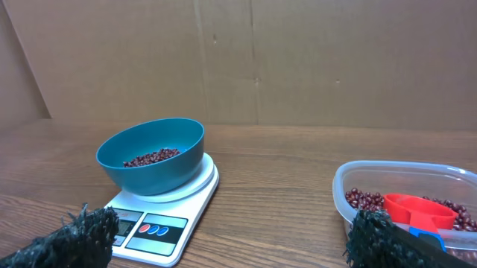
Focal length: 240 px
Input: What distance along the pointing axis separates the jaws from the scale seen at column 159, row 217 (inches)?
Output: 7.3
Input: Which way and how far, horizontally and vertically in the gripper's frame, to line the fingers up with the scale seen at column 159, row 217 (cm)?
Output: left 10.9, then down 17.7
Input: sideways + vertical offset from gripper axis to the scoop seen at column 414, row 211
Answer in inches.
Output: right 7.0, then down 4.0
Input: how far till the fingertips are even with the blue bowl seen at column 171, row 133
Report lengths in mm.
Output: 354
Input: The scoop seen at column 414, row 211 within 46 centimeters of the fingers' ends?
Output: yes
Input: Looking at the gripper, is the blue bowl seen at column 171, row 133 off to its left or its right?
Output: left
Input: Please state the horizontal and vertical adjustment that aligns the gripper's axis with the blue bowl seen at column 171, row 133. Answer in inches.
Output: left 5.0, then down 4.9
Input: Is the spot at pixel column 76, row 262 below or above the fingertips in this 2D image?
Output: below
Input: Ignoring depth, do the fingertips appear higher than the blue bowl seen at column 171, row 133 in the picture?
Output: no
